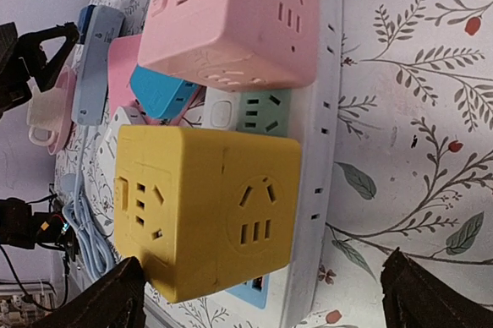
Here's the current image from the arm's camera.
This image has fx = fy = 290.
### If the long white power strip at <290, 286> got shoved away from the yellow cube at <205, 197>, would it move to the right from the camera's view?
Yes.

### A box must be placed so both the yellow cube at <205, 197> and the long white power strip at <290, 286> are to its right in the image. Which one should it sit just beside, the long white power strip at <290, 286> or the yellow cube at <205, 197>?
The yellow cube.

